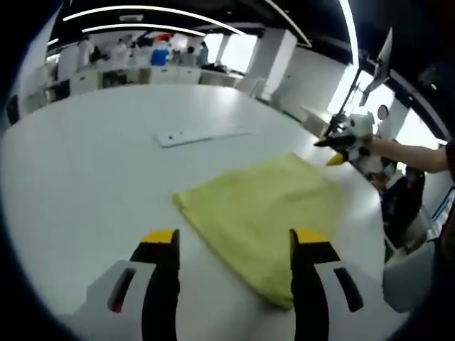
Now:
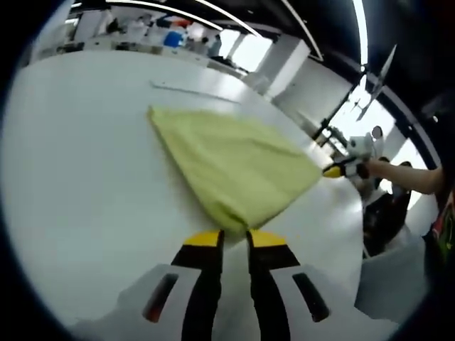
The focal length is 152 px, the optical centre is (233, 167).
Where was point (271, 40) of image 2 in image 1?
[256, 36]
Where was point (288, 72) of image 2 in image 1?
[281, 65]
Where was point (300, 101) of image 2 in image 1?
[298, 92]
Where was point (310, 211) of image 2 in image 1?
[341, 248]
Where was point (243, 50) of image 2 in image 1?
[230, 51]
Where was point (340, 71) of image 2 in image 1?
[330, 54]
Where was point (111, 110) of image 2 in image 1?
[132, 210]
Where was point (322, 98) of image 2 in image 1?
[319, 84]
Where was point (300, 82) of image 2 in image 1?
[294, 72]
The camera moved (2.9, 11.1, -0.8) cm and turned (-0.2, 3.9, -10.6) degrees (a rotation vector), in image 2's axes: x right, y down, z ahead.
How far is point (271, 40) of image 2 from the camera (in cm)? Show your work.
Same point in image 1: (256, 36)
Lens distortion: too large to triangulate
Depth ≈ 363.9 cm
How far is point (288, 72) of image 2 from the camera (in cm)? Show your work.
Same point in image 1: (281, 65)
Lens distortion: too large to triangulate
Depth ≈ 360.1 cm
